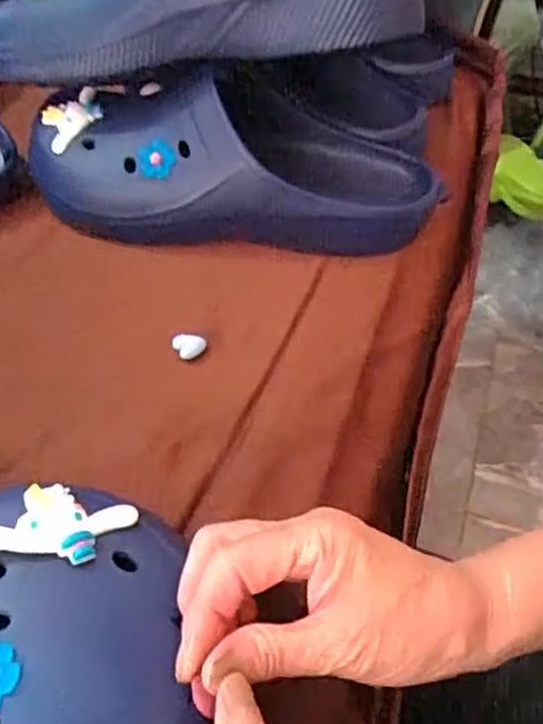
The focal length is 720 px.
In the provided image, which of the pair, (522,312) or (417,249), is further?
(522,312)

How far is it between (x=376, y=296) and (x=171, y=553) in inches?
9.50

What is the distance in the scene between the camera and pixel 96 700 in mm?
248

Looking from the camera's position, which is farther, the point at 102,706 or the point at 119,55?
the point at 119,55

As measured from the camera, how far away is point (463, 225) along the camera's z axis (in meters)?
0.558

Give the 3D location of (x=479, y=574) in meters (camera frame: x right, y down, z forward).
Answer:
(0.084, 0.085, 0.284)

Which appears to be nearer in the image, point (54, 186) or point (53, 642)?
point (53, 642)

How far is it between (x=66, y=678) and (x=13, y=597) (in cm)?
4.5

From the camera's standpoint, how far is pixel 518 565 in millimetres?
297

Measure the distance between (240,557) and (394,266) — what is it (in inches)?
11.63

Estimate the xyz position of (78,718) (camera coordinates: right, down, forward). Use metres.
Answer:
(-0.064, 0.118, 0.241)

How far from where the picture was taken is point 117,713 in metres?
0.244

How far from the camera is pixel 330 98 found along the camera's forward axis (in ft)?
1.793

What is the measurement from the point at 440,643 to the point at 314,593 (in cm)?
5.0

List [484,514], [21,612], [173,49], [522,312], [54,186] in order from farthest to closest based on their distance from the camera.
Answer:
1. [522,312]
2. [484,514]
3. [54,186]
4. [173,49]
5. [21,612]

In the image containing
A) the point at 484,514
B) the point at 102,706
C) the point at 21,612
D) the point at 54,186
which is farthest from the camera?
the point at 484,514

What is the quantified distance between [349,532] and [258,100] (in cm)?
34.7

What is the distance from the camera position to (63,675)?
0.844 ft

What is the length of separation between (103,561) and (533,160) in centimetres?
126.1

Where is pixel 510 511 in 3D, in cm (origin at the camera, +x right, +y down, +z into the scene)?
(35.7, 22.3, 105.2)

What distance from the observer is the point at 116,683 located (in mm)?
256

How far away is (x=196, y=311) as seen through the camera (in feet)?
1.577

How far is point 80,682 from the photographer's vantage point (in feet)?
0.836
